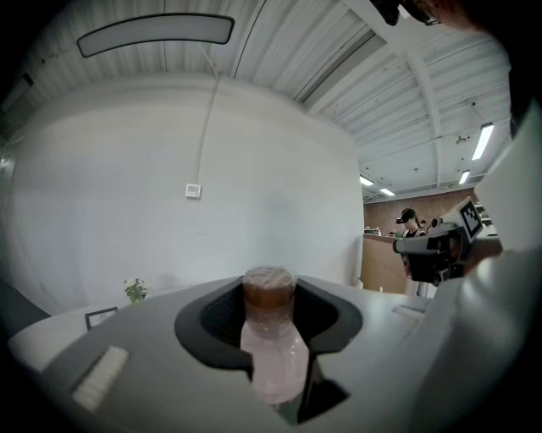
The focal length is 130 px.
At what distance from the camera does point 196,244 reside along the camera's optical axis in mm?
700

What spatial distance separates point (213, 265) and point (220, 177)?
575mm

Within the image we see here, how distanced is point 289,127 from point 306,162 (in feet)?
1.297

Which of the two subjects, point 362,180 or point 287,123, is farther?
point 362,180

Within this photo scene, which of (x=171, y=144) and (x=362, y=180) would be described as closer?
(x=171, y=144)

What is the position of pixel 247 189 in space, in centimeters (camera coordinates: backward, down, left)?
(-86.8, -17.9, 16.3)

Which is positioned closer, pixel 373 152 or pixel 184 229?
pixel 184 229

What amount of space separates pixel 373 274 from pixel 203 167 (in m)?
1.910

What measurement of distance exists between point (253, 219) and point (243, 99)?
1.090 meters

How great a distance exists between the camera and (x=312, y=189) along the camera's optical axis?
1138mm

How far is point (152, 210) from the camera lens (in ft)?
1.952

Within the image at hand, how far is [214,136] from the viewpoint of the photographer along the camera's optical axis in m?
0.787

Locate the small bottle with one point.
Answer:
(273, 347)

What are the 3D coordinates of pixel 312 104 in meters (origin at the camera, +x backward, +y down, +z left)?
(-1.134, -1.255, -0.460)

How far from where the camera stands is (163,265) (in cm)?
59.8

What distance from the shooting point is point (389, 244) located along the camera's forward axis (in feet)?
3.186

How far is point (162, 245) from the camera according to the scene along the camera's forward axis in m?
0.607

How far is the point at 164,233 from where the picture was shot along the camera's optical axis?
0.621 metres
